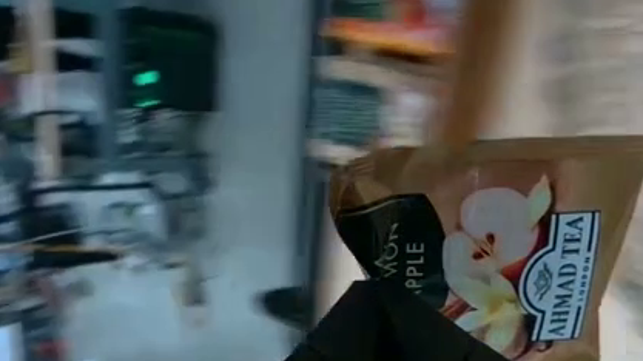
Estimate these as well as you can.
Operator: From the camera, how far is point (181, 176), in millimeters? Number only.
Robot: 3022
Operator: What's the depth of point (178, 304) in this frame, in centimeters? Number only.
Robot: 332.2
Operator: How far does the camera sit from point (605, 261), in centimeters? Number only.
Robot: 11.1
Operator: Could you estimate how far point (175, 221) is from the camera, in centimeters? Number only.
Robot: 321.6
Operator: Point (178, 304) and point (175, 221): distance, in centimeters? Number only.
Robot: 58.0
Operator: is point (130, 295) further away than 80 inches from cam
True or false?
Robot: true
